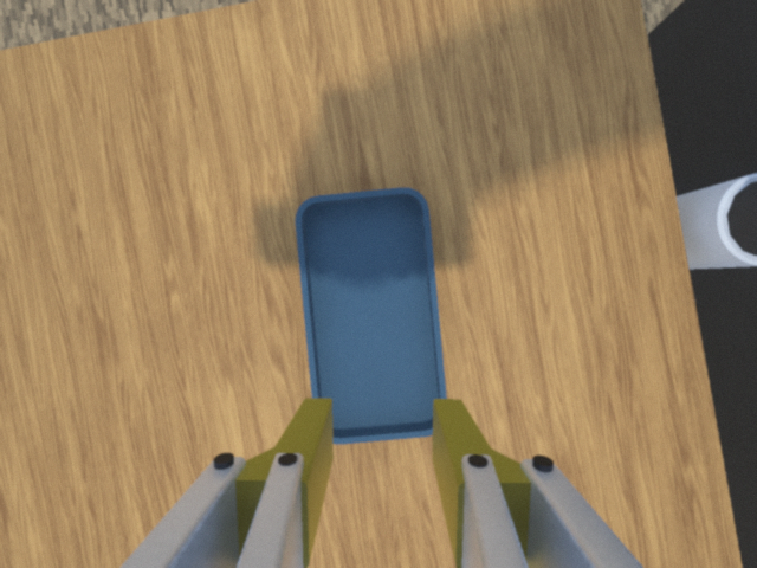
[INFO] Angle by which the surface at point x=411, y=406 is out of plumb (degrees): 90°
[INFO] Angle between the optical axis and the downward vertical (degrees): 1°
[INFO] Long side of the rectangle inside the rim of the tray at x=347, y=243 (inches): 9 inches
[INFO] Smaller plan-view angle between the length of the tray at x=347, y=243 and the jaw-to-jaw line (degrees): 84°
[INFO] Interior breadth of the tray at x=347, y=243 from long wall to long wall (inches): 5 inches
